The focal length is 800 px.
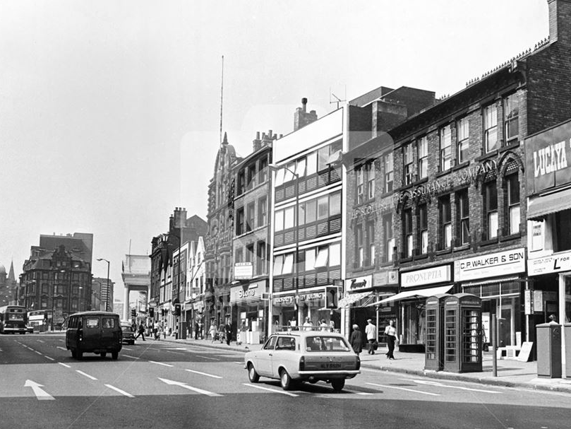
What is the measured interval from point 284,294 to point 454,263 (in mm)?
21946

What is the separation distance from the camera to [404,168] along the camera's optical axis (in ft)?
136

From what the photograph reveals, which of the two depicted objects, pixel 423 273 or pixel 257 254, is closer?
pixel 423 273

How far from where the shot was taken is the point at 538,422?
12.8 m

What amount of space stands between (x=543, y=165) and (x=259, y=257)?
1354 inches

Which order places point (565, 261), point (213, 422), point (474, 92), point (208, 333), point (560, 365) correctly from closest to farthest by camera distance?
point (213, 422)
point (560, 365)
point (565, 261)
point (474, 92)
point (208, 333)

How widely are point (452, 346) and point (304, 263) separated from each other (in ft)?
93.4

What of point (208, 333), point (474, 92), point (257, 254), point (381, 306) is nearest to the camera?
point (474, 92)

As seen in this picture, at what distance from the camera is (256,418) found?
13.2 metres

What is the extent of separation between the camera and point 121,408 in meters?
14.6

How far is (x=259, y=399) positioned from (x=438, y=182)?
23.3 m

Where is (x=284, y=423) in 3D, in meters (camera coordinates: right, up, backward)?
(-0.01, -3.27, -12.51)

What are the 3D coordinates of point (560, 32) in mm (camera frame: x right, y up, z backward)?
(11605, 7647, -33574)

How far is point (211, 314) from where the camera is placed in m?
76.5

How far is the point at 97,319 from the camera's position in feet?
109

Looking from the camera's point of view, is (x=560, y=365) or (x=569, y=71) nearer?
(x=560, y=365)

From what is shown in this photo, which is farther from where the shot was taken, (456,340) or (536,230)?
(536,230)

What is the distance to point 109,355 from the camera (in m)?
37.3

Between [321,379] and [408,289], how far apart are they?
22548mm

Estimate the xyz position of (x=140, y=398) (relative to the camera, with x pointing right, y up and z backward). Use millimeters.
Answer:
(-3013, -3804, -16583)

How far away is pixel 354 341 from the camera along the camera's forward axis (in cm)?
3288

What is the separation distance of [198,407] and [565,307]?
62.9 feet

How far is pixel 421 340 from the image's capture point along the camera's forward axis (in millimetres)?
39408
